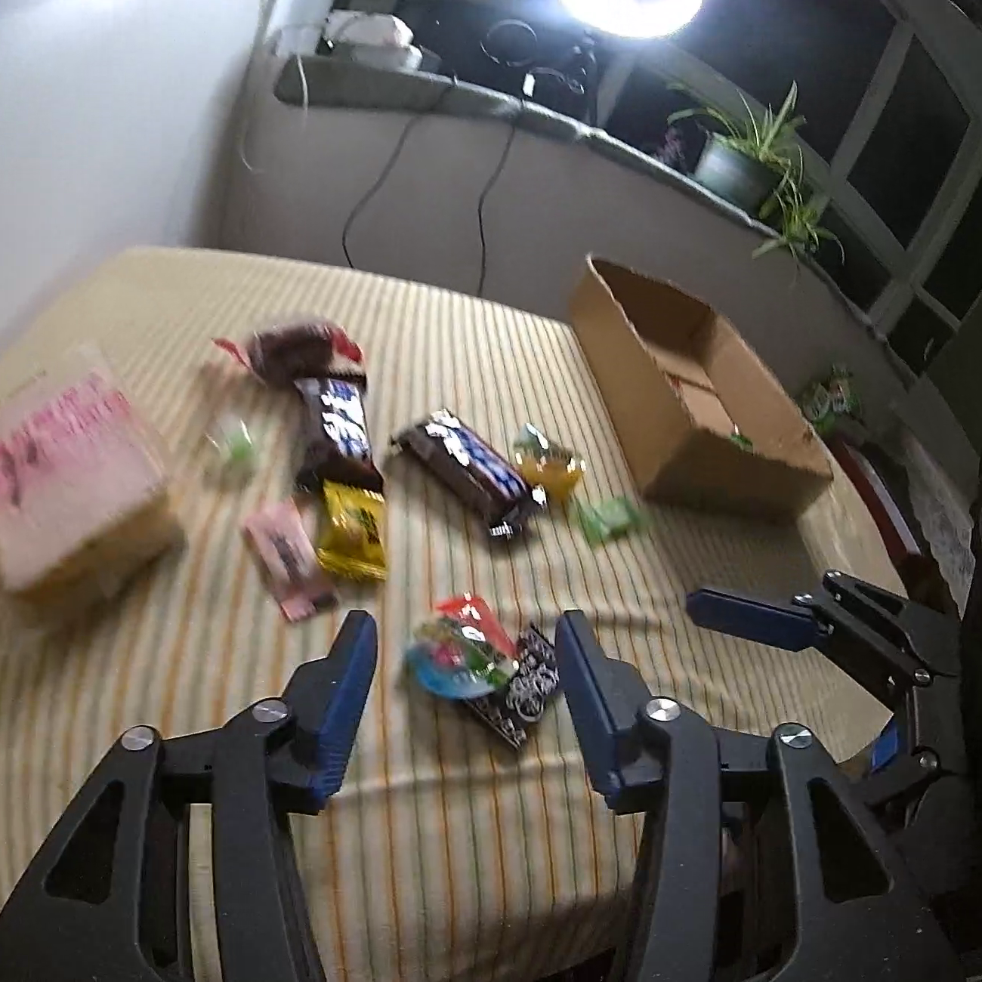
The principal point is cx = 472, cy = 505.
1. Identify the yellow candy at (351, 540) and give its position relative to the camera as x, y, z in centimetres, using the axes x right, y down, z forward.
[-4.4, 1.5, 17.3]
